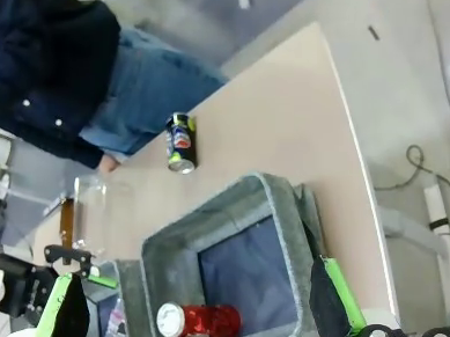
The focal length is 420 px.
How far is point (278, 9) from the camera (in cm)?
205.7
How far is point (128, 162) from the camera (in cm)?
103.4
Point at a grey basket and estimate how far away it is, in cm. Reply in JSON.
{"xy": [201, 234], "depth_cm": 69.6}
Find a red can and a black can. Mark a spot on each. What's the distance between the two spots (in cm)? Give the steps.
Red can: at (178, 321), depth ≈ 55.0 cm
Black can: at (181, 124), depth ≈ 83.1 cm
Gap across the image ≈ 29.9 cm
Depth gap = 83.1 − 55.0 = 28.1 cm
Straight-line distance = √(gap across the image² + depth gap²) = √(29.9² + 28.1²) = 41.0 cm
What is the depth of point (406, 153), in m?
1.327
